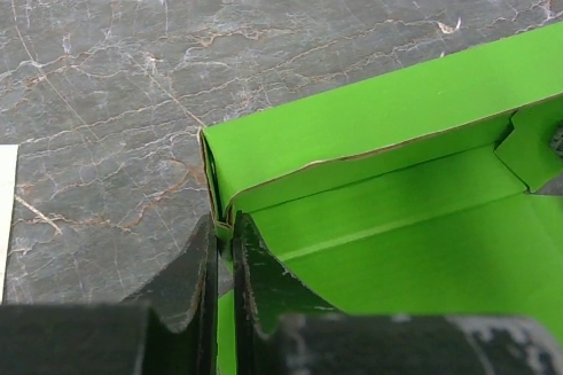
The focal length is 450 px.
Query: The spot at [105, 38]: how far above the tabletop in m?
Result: It's 0.000 meters up.
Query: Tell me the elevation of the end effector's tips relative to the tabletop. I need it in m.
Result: The drop is 0.037 meters.
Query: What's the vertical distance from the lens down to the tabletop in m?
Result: It's 0.183 meters up.
